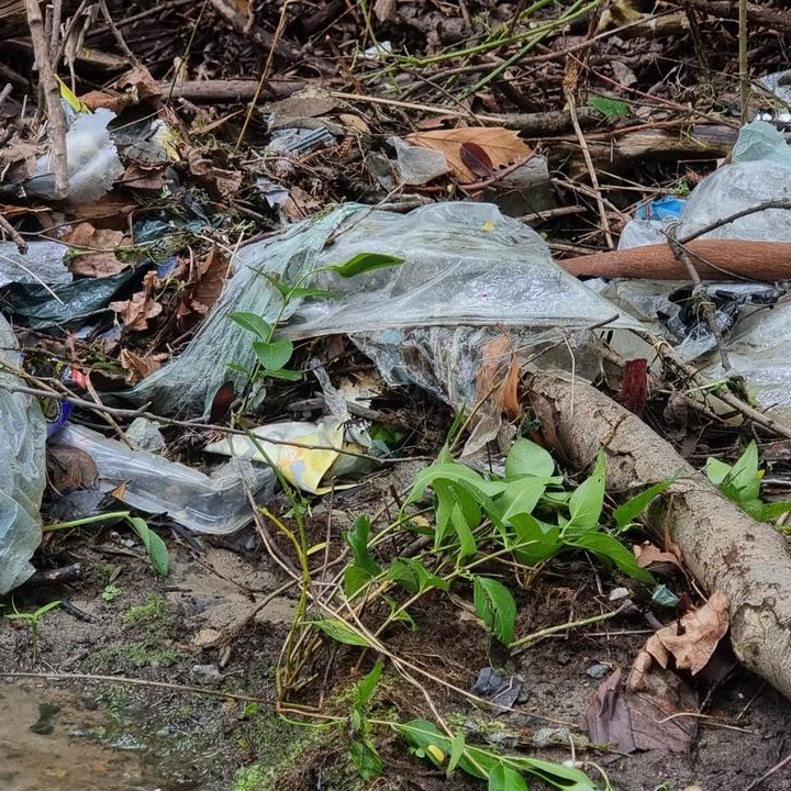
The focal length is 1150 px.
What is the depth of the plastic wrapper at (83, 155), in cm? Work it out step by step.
Opposite edges: (31, 171), (123, 171)
True size ~ 27.2 cm
Size in pixels = 123 - 31 = 92 px
Distance = focal length * true size / size in pixels = 1150 * 27.2 / 92 = 340.0 cm
